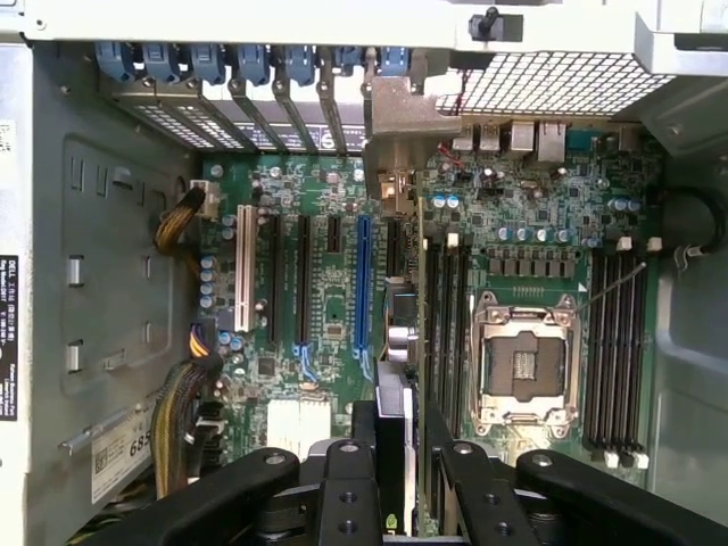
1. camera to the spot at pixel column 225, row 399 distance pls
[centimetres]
Approx. 32 cm
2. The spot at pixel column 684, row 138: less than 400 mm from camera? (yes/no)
Yes
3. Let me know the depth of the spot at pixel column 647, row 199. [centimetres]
Approx. 31 cm
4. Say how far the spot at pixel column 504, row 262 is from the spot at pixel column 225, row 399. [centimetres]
Approx. 22 cm
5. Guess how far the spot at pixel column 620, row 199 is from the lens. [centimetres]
Approx. 30 cm
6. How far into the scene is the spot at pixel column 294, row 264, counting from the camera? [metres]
Approx. 0.31 m
